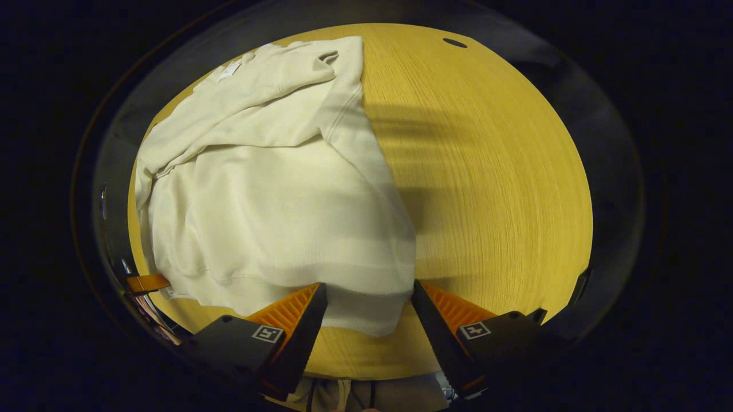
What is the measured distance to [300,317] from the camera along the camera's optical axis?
8.7cm

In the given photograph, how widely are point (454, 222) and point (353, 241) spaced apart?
84 mm

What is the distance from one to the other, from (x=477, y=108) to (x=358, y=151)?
0.16 meters

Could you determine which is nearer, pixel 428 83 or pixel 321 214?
pixel 321 214

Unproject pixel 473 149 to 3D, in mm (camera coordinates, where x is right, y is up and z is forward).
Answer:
(103, 68, 145)

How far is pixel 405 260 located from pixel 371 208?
5.2 centimetres

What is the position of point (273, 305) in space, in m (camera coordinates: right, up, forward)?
(-0.062, -0.072, 0.095)

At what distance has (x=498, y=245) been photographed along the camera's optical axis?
136 millimetres

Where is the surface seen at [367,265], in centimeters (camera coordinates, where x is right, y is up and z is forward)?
(0.1, -4.6, 13.0)

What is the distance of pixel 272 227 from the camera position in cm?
13.1

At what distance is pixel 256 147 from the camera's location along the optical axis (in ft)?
0.45

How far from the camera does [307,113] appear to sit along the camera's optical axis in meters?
0.14

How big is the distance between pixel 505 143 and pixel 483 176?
2.57 inches

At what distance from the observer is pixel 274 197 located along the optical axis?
134 millimetres

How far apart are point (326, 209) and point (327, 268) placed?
0.05 m

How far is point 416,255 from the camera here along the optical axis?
0.453 ft

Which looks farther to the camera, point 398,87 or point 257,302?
point 398,87

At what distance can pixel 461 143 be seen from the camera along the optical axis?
0.15 metres

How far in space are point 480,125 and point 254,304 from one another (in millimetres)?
303

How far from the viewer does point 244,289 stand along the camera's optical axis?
0.13m
